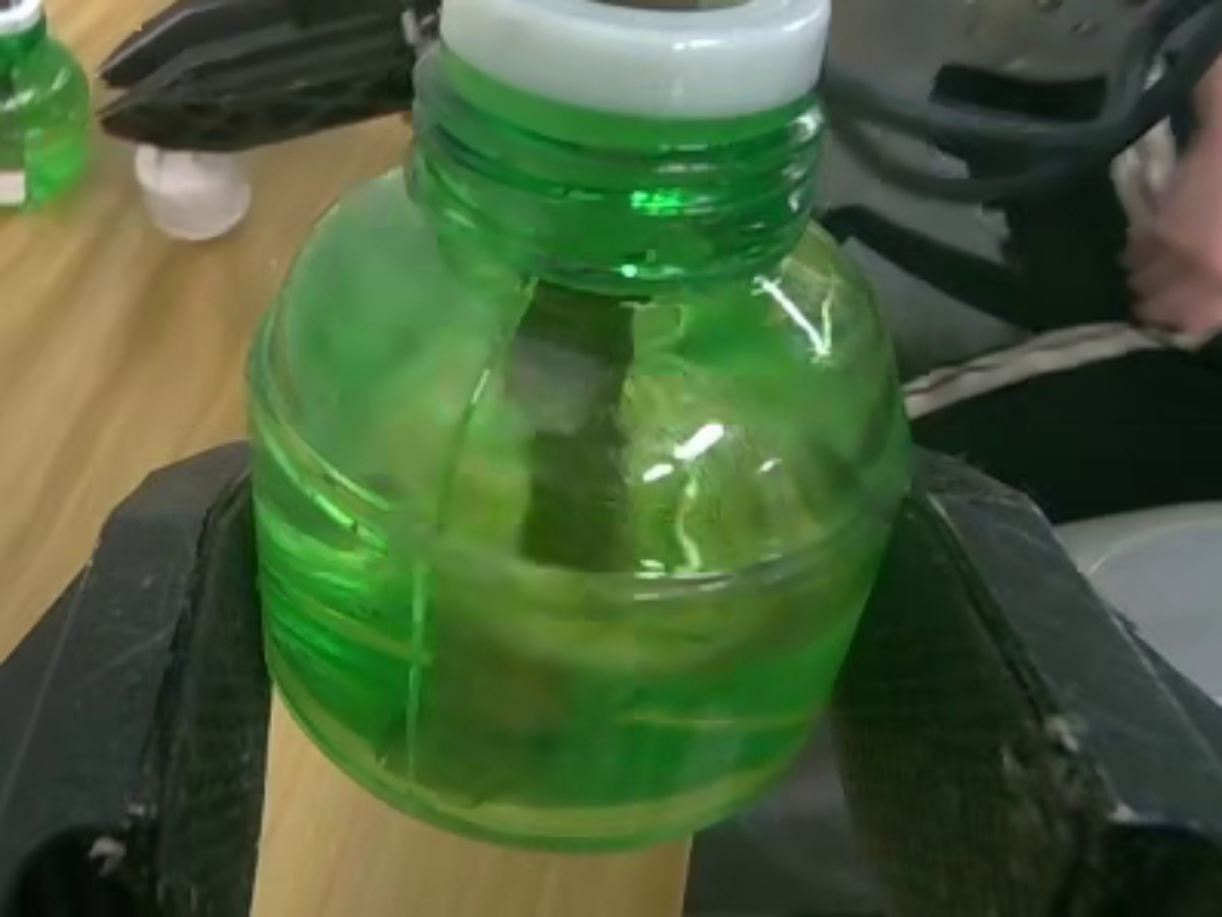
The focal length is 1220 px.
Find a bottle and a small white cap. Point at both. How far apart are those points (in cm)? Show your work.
Bottle: at (583, 435), depth ≈ 6.7 cm
Small white cap: at (195, 192), depth ≈ 30.5 cm
Gap across the image ≈ 8.4 cm
Depth gap = 30.5 - 6.7 = 23.8 cm
Straight-line distance = √(gap across the image² + depth gap²) = √(8.4² + 23.8²) = 25.2 cm
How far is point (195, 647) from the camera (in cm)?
6.7
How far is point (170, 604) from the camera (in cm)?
7.0
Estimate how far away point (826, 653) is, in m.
0.07
